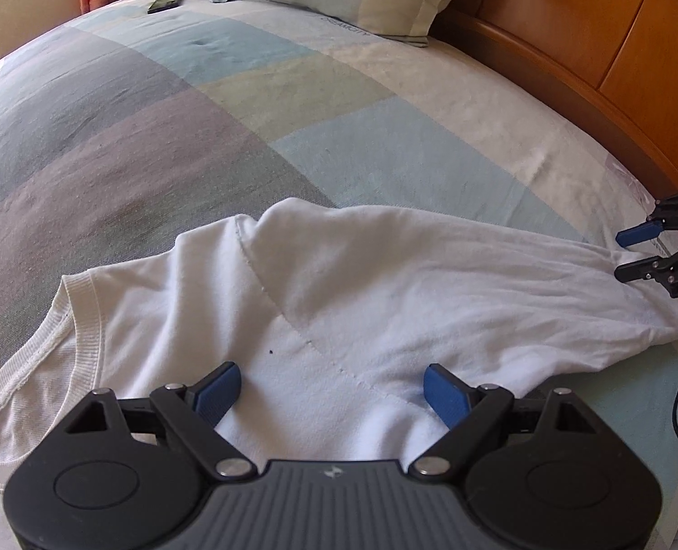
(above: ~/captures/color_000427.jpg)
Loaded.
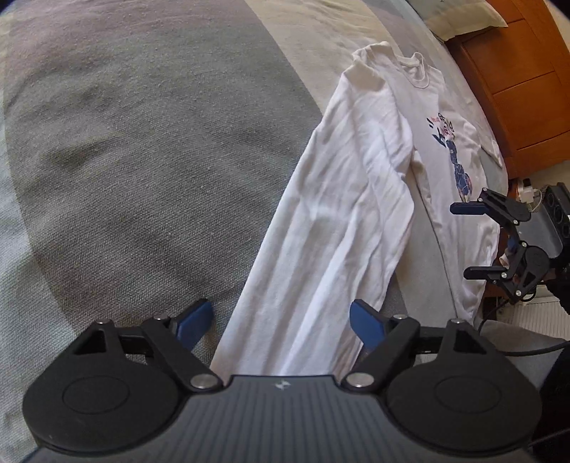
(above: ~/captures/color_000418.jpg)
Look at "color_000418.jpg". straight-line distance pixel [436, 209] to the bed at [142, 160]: 34.2 centimeters
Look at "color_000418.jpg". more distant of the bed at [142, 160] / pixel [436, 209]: pixel [436, 209]
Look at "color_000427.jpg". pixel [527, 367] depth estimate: 15.1 centimeters
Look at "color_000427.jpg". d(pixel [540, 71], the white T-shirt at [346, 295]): 56.1 centimeters
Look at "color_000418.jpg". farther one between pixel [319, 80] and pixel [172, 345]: pixel [319, 80]
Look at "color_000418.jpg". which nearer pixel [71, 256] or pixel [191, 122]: pixel [71, 256]
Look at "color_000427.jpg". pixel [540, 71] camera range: 42.8 centimeters
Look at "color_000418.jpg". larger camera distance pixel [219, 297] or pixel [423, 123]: pixel [423, 123]
